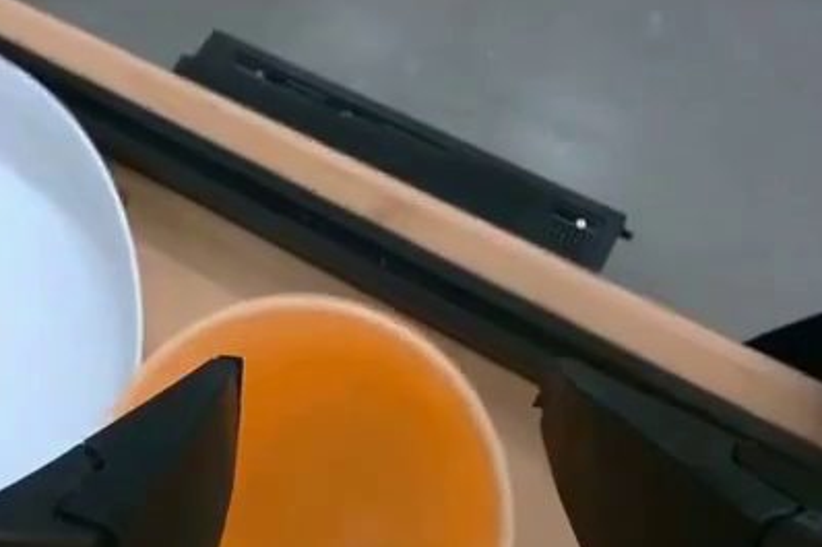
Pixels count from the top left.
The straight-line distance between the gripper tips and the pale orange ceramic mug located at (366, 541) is 72 millimetres.
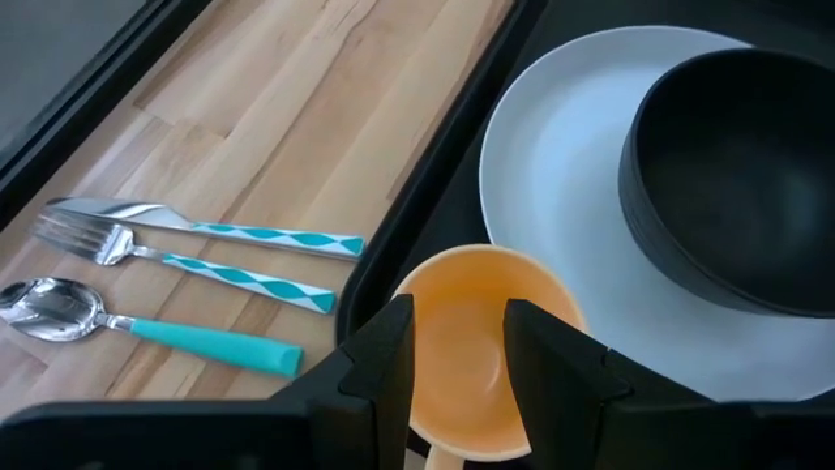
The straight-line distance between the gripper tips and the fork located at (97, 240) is 291 millimetres.
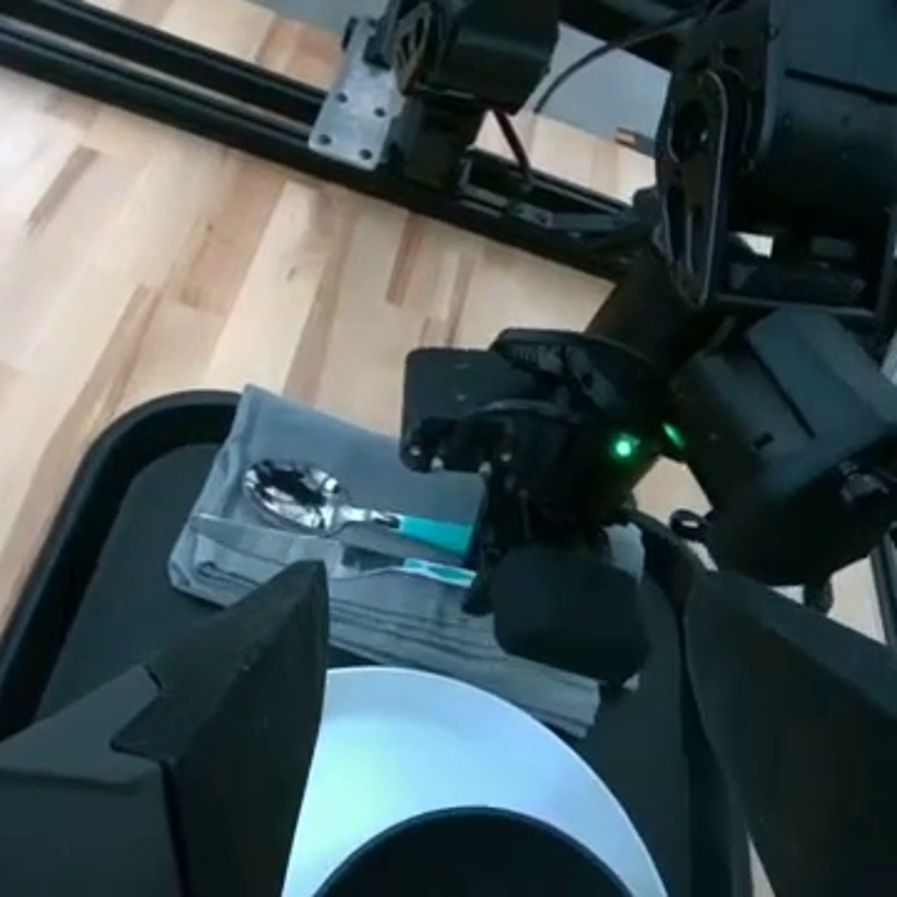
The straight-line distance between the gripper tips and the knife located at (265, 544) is 310 millimetres.
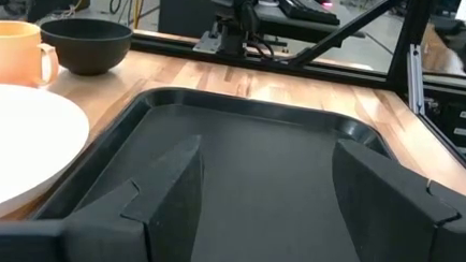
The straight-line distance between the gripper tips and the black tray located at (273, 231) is 273 millimetres.
